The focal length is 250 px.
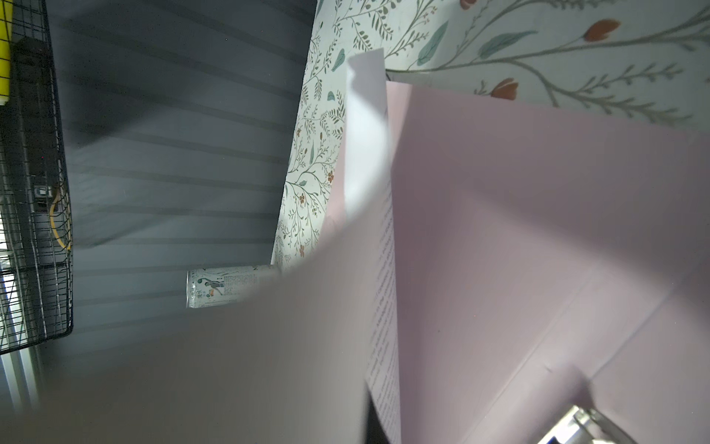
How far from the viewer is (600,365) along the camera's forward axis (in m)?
0.11

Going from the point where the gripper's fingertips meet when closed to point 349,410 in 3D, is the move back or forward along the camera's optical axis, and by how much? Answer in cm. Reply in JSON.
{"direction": "back", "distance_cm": 3.1}

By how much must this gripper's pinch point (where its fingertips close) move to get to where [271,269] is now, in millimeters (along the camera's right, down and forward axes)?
(-130, 41, 362)

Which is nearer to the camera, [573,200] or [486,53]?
[573,200]

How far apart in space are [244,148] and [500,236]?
423 mm

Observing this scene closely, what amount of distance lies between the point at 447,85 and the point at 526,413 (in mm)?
191

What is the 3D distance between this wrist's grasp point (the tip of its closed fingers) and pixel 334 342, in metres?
0.008

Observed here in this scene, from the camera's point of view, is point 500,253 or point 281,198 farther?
point 281,198

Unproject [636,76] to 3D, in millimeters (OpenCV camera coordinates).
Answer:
(121, -54, 102)

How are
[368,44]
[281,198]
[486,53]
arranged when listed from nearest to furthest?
[486,53] < [368,44] < [281,198]

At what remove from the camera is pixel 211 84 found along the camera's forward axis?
0.39m

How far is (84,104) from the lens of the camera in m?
0.33

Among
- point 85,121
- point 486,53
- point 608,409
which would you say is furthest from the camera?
point 85,121

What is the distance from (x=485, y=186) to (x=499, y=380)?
10.5 cm

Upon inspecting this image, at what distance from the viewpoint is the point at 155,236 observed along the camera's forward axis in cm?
44.0

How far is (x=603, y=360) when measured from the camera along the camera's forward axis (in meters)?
0.11

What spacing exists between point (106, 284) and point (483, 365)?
0.57 meters

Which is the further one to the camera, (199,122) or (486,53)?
(199,122)

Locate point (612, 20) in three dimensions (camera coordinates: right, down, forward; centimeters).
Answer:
(11.8, -8.0, 10.9)

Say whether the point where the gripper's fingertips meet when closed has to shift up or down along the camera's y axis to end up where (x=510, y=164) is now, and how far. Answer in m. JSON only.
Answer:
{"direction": "up", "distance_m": 0.078}

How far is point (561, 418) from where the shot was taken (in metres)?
0.12

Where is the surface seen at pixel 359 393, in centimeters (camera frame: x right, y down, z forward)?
(0.5, 4.6, 6.8)

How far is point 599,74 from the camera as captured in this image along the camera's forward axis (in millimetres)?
112

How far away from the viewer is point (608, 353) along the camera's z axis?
105 mm

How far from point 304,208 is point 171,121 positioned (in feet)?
0.79

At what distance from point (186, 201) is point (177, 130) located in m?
0.11

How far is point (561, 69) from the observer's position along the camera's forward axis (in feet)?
0.40
